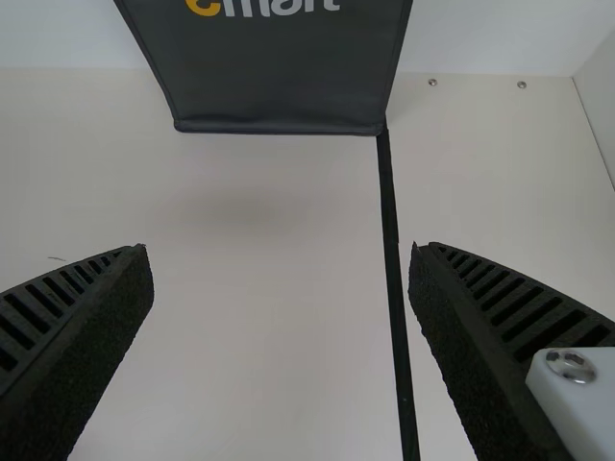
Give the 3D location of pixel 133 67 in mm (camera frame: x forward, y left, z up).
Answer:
(586, 274, 254)

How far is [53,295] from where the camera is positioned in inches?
3.31

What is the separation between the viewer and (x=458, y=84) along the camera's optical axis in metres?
0.58

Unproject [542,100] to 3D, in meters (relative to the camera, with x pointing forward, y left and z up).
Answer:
(0.570, -0.357, 0.198)

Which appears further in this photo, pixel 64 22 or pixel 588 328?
pixel 64 22

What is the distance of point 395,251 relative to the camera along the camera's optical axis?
1.522 feet

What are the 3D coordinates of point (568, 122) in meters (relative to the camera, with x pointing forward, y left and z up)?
(0.552, -0.385, 0.159)

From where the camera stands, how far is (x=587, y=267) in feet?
1.50

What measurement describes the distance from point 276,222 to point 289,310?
0.372 ft

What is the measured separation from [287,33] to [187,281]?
11.70 inches

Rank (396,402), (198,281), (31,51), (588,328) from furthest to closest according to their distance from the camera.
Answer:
(31,51) → (198,281) → (396,402) → (588,328)

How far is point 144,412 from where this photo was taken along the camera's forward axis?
38.5 cm

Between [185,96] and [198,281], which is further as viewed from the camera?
[185,96]

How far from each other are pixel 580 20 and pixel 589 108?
12.3 centimetres

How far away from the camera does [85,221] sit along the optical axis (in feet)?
1.56

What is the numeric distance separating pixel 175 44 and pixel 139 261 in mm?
378

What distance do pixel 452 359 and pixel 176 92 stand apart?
48.4cm

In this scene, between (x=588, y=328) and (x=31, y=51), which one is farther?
(x=31, y=51)

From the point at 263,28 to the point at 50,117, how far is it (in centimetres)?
36.8

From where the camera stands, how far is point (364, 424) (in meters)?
0.38

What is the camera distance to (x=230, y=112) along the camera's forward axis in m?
0.51

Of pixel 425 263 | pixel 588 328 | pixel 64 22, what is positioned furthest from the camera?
pixel 64 22

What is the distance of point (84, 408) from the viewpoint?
7.8cm
